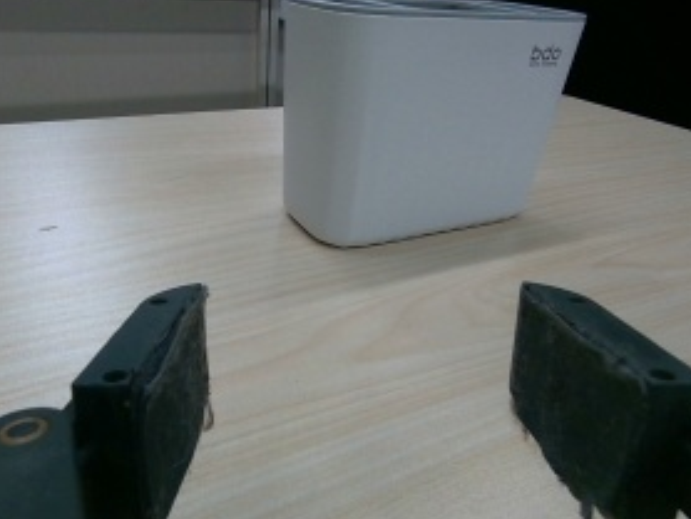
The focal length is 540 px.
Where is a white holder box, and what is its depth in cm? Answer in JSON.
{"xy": [426, 75], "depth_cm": 23.6}
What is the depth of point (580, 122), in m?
0.552
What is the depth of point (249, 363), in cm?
19.4
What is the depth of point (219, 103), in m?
1.624
